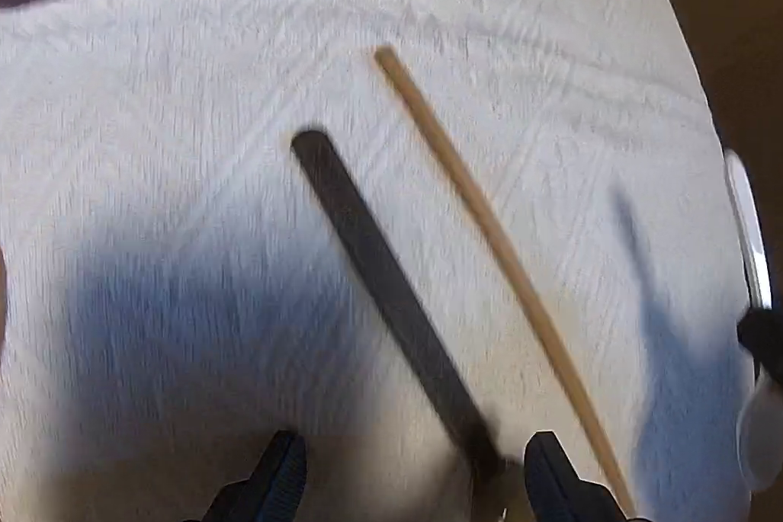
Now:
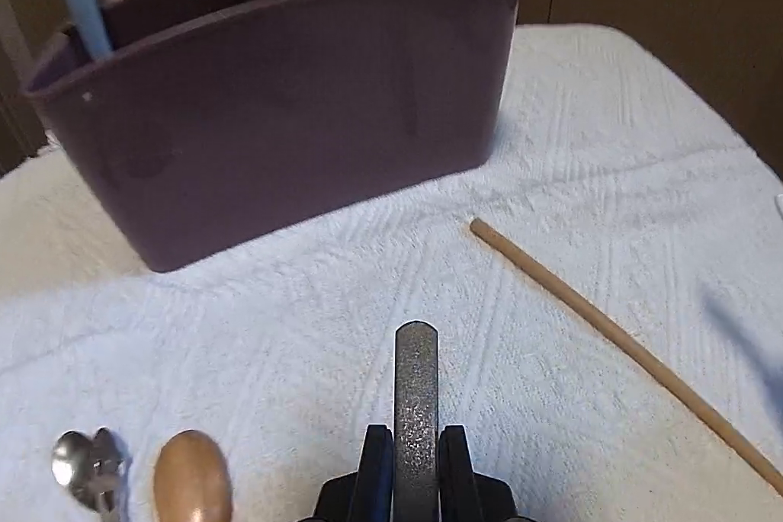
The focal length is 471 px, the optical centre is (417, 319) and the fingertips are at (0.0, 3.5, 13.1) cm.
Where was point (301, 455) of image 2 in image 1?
[92, 277]
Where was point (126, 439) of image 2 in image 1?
out of view
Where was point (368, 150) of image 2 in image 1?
out of view
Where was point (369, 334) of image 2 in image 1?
[215, 141]
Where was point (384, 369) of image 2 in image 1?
[220, 190]
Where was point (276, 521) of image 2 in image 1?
[53, 364]
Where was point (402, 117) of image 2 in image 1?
out of view
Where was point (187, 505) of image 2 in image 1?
out of view
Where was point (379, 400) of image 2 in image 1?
[202, 230]
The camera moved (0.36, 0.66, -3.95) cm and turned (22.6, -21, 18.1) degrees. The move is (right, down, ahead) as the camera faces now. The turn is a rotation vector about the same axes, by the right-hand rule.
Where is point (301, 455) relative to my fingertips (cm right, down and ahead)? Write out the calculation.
In image 1: (92, 277)
Lens distortion: large, but it has little effect on this depth
Without the rotation = (92, 277) rotated by (-22.6, 21, -18.1) degrees = (319, 529)
Disparity in y = 529 - 455 = 74 px
Pixels from centre = 529 - 319 = 210 px
Depth = (focal length * move down - pixels from centre * move ahead) / disparity = (471 * 0.66 - 210 * (-3.95)) / 74 = (310.86 - (-829.5)) / 74 = 1140.36 / 74 = 15.4 cm
Right of the camera: about -4.0 cm
Down from the camera: about 4.7 cm
From the fingertips = (right, down, depth) - fingertips = (-4.0, 4.7, 15.4) - (0.0, 3.5, 13.1) = (-4.0, 1.2, 2.3) cm
If I closed now, would that point be between the fingertips? no
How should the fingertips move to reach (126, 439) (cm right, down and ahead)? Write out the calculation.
In image 1: out of view, so can't triangulate
Estimated depth: about 15.2 cm
Right of the camera: about -11.3 cm
Down from the camera: about 4.6 cm
From the fingertips = (right, down, depth) - fingertips = (-11.3, 4.6, 15.2) - (0.0, 3.5, 13.1) = (-11.3, 1.1, 2.1) cm
If I closed now, would that point be between the fingertips? no
